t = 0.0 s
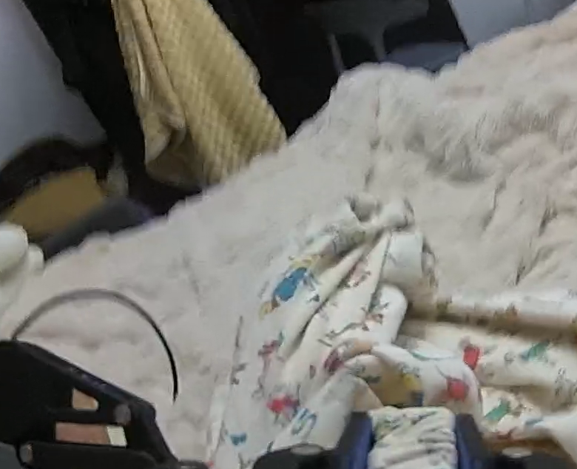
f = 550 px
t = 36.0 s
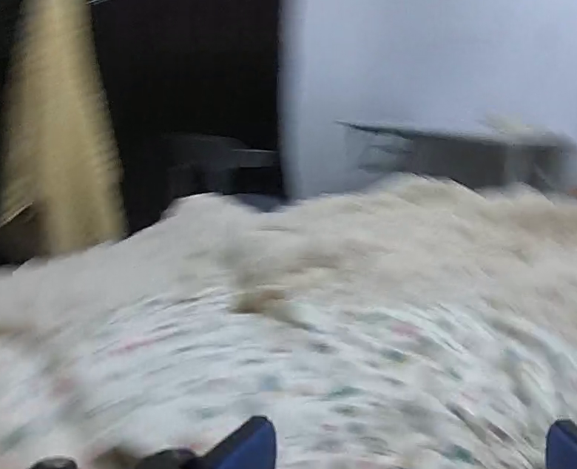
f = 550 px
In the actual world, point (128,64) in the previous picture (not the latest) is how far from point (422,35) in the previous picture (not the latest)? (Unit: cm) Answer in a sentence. As the crow flies, point (128,64) in the previous picture (not the latest) to point (422,35) in the previous picture (not the latest) is 110 centimeters.
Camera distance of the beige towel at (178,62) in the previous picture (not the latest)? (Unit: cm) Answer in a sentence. The z-distance from the camera to the beige towel at (178,62) in the previous picture (not the latest) is 142 centimeters.
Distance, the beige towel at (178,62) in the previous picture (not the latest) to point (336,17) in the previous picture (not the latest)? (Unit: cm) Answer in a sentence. A string stretched from the beige towel at (178,62) in the previous picture (not the latest) to point (336,17) in the previous picture (not the latest) would measure 55 centimeters.
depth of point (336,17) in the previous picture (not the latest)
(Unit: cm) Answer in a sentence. Point (336,17) in the previous picture (not the latest) appears at a camera distance of 166 centimeters.
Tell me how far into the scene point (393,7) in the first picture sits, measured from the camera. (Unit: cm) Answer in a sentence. In camera coordinates, point (393,7) in the first picture has a depth of 155 centimeters.
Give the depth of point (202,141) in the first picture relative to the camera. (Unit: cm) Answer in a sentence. Measured from the camera, point (202,141) in the first picture is 147 centimeters away.
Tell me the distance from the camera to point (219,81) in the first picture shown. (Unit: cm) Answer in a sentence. By my estimate, point (219,81) in the first picture shown is 147 centimeters from the camera.
